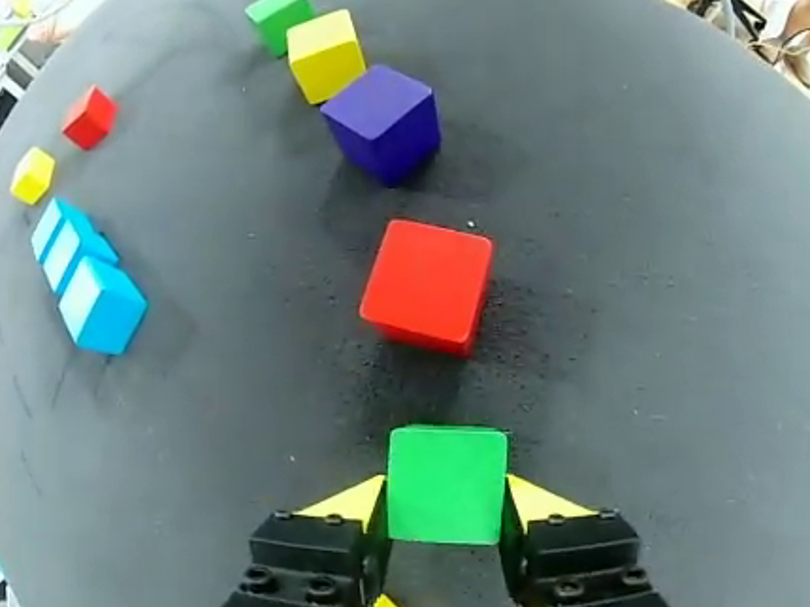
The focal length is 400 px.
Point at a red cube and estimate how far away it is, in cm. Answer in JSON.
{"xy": [428, 285], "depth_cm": 10.4}
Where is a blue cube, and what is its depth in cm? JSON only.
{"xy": [113, 302], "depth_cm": 12.4}
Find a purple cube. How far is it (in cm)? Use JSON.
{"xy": [381, 119], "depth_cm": 11.7}
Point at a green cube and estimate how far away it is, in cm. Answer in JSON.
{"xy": [445, 468], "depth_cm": 9.6}
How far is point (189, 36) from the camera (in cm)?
19.2
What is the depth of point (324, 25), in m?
0.13
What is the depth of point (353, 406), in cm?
13.0
